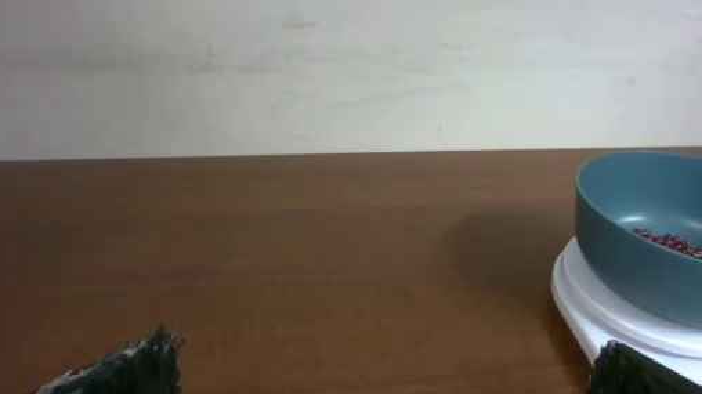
With respect to the gripper tips, the lateral displacement of the blue bowl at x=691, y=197 is twenty-five centimetres to the right.
The camera sees the blue bowl at a depth of thirty-eight centimetres.
